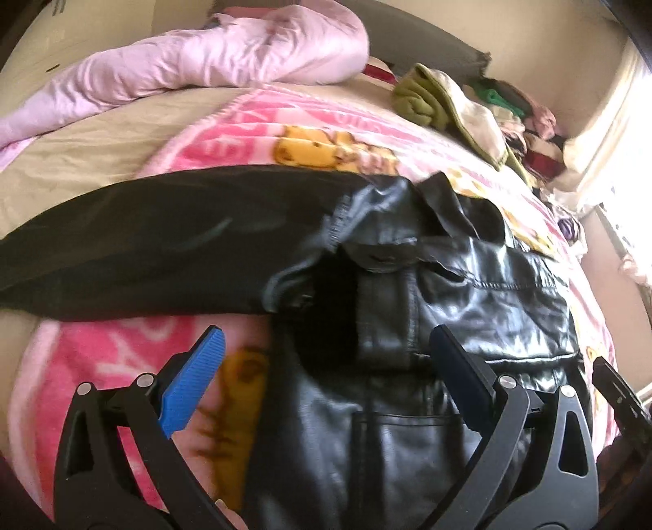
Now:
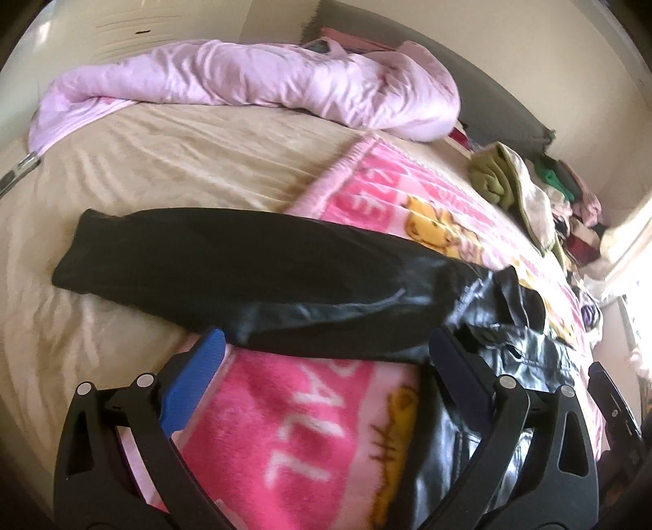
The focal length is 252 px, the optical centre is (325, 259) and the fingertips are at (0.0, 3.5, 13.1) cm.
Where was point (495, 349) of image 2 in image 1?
[397, 272]
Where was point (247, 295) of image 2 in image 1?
[67, 268]
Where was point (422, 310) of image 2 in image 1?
[264, 238]
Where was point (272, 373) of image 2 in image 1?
[79, 344]
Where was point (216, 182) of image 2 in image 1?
[80, 179]
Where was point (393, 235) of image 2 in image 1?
[247, 165]
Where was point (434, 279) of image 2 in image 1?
[290, 198]
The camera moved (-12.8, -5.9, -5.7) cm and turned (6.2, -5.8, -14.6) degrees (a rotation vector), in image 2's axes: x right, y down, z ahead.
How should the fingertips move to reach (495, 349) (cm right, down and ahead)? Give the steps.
In image 1: (397, 272)
Lens distortion: too large to triangulate
Estimated depth ≈ 22.4 cm
Right of the camera ≈ 19.3 cm
Down from the camera ≈ 10.2 cm
Offset = (right, down, depth) − fingertips = (19.3, 10.2, 22.4) − (0.0, 3.5, 13.1) = (19.3, 6.7, 9.3) cm
Would the fingertips close on that exact spot? no
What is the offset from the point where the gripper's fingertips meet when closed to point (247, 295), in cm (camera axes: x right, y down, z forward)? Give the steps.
In image 1: (67, 268)
Lens distortion: too large to triangulate
Estimated depth ≈ 19.9 cm
Right of the camera ≈ -6.4 cm
Down from the camera ≈ 2.9 cm
Offset = (right, down, depth) − fingertips = (-6.4, 2.9, 19.9) − (0.0, 3.5, 13.1) = (-6.4, -0.6, 6.8) cm
Would the fingertips close on that exact spot? no
